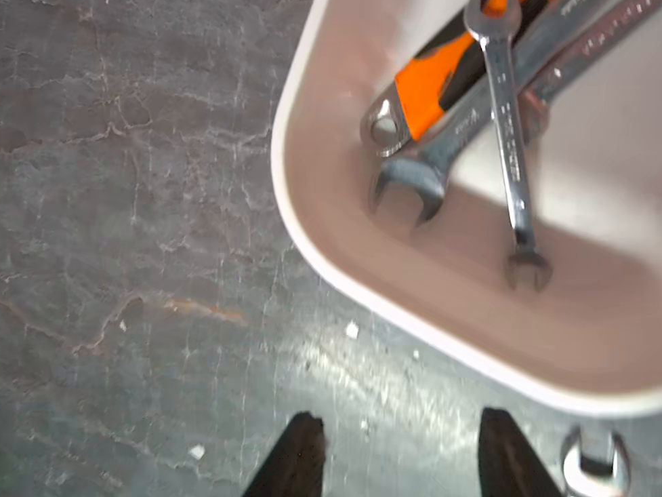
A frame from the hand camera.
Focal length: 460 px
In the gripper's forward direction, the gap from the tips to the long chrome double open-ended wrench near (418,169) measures 12.9cm.
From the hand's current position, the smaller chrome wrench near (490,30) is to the right.
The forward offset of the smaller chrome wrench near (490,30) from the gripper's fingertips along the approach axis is 13.6cm.
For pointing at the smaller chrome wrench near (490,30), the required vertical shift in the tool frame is up.
